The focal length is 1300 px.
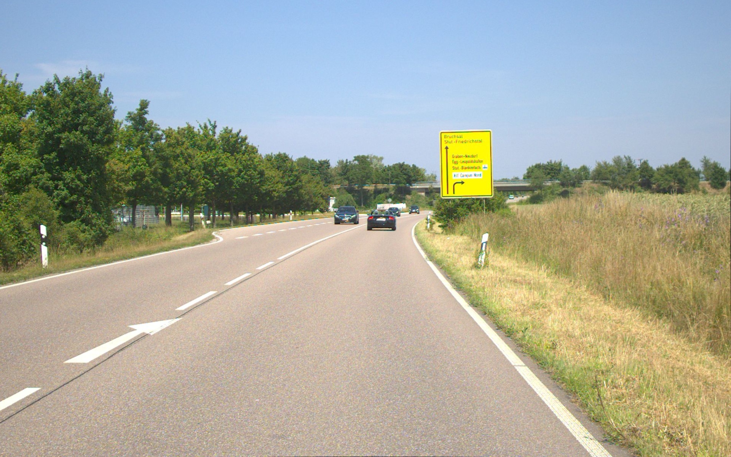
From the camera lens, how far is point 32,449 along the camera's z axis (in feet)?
26.6

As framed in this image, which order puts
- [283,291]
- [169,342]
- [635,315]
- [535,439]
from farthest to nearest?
[283,291], [635,315], [169,342], [535,439]

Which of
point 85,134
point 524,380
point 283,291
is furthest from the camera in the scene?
point 85,134

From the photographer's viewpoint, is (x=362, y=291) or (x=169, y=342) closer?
(x=169, y=342)

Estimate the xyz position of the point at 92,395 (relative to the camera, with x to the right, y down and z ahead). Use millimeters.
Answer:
(-2127, 1338, 10244)

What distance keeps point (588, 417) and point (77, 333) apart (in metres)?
7.61

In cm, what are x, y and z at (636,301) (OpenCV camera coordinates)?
(419, 119, 2002)

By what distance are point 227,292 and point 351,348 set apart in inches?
339

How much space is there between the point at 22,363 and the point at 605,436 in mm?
6133

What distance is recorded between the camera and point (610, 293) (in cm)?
2257

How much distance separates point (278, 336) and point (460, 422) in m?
5.90

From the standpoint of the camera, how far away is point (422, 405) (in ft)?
32.6

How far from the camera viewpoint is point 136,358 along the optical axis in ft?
42.1

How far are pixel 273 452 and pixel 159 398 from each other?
2.47 meters

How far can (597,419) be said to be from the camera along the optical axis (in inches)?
365

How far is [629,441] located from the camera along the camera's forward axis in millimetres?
8264

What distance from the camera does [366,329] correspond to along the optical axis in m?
16.1

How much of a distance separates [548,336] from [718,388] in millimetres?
2928

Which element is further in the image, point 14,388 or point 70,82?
point 70,82

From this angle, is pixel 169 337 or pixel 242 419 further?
pixel 169 337

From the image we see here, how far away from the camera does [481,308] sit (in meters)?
19.3

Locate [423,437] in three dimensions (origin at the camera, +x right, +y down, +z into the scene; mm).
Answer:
(396, 1397, 8589)

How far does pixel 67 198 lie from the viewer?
1651 inches
